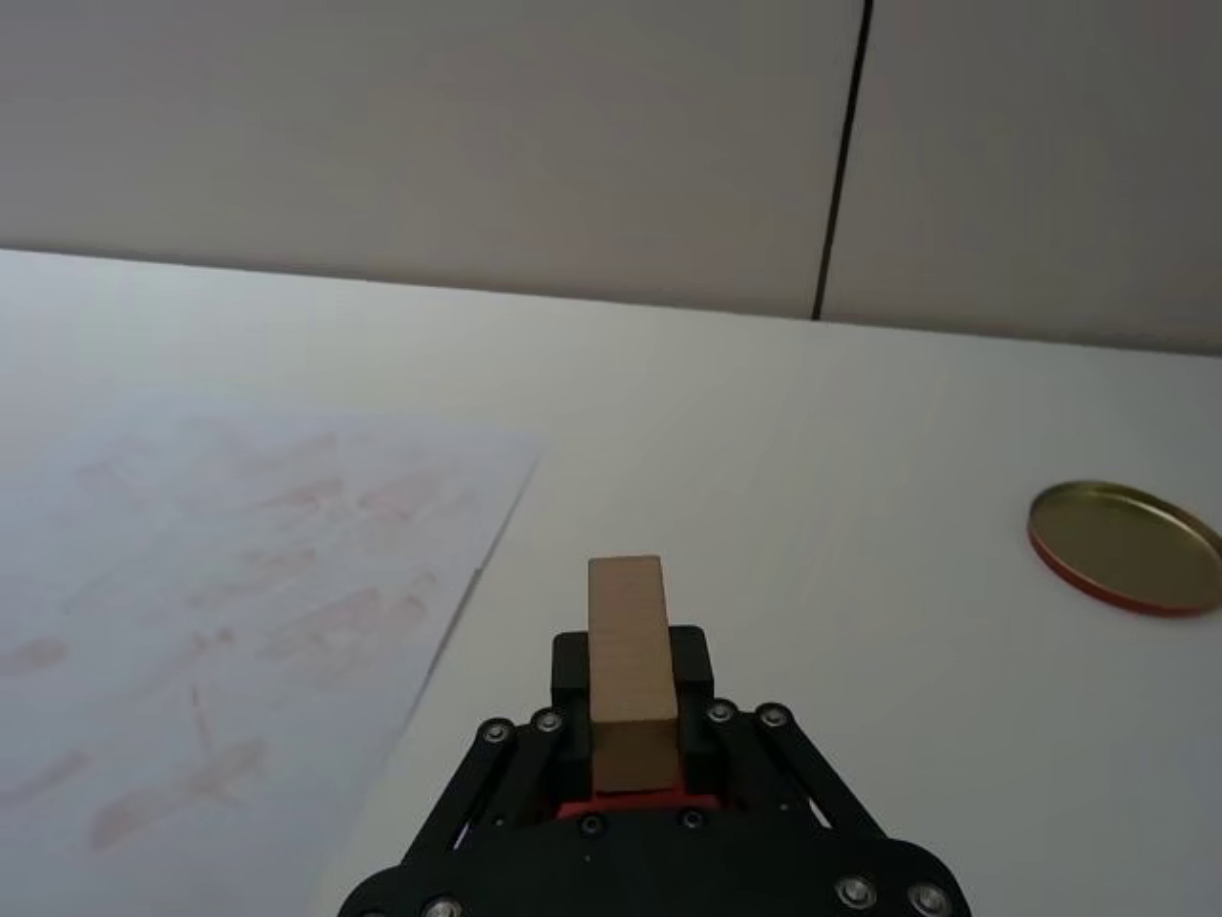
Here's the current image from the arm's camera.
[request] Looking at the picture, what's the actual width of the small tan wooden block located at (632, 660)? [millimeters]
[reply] My estimate is 18 mm.
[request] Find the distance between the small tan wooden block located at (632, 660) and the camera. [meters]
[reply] That's 0.163 m.
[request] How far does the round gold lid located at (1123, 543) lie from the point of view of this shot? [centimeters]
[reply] The depth is 27.1 cm.
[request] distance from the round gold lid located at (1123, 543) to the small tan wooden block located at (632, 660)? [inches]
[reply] I'd say 8.4 in.
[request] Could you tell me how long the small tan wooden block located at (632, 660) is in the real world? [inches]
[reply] Around 2.0 in long.
